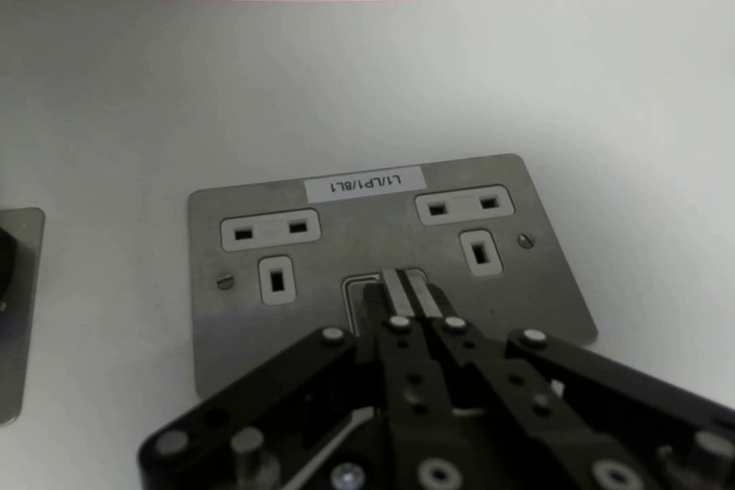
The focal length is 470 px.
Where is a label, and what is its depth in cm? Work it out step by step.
Pixel: (364, 185)
Opposite edges: (306, 191), (423, 177)
Apparent size = sqrt((423 - 306)**2 + (191 - 177)**2) = 118 px
True size ~ 5.1 cm
Depth = focal length * true size / apparent size = 470 * 5.1 / 118 = 20.3 cm
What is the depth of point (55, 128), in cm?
21.4
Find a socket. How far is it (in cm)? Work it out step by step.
Pixel: (371, 239)
Opposite edges: (191, 295), (559, 245)
Apparent size = sqrt((559 - 191)**2 + (295 - 245)**2) = 371 px
True size ~ 14.7 cm
Depth = focal length * true size / apparent size = 470 * 14.7 / 371 = 18.6 cm
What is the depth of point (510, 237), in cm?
18.9
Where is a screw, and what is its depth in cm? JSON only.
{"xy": [225, 280], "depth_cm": 18.0}
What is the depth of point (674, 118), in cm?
21.6
